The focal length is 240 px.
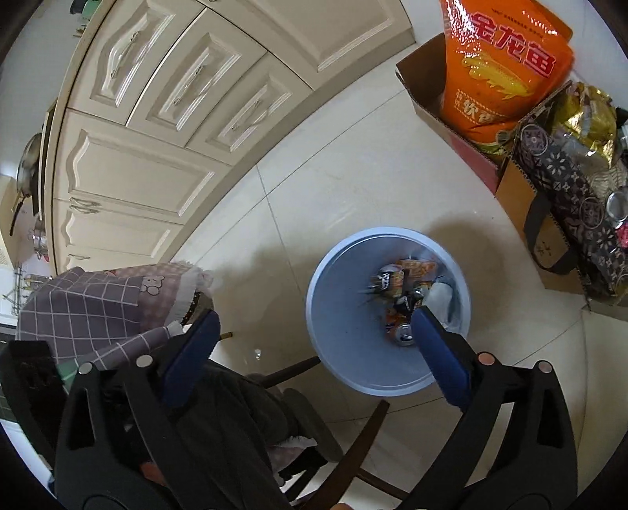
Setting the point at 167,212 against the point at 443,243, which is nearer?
the point at 443,243

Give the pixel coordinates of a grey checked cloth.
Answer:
(86, 306)

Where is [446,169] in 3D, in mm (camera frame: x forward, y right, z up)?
(517, 324, 181)

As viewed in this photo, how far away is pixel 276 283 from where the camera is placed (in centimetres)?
76.7

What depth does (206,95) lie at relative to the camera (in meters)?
0.535

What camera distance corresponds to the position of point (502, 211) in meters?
0.432

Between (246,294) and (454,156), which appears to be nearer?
(454,156)

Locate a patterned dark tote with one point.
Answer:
(565,188)

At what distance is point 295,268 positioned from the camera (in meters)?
0.730

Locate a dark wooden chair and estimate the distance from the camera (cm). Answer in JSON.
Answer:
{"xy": [298, 369], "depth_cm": 54.3}

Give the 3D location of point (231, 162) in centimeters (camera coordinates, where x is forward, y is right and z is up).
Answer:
(82.0, -30.9, 29.5)

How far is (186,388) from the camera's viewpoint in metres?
0.071

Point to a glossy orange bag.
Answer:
(502,66)

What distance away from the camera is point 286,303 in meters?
0.734

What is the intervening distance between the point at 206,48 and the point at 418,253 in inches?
27.39

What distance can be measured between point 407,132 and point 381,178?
0.155 metres

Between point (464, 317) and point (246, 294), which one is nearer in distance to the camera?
point (464, 317)

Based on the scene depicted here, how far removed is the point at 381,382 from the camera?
0.313 m

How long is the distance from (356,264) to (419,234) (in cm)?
15.5

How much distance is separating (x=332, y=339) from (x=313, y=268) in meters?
0.326

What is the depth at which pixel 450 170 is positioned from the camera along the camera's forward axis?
51.2 centimetres
